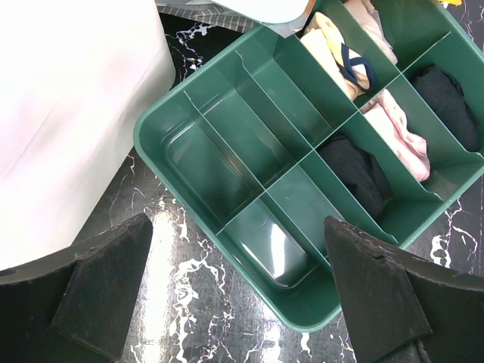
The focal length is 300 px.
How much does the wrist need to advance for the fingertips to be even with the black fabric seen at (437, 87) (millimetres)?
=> 177 millimetres
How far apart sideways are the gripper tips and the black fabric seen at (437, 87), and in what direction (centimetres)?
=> Right 19 centimetres
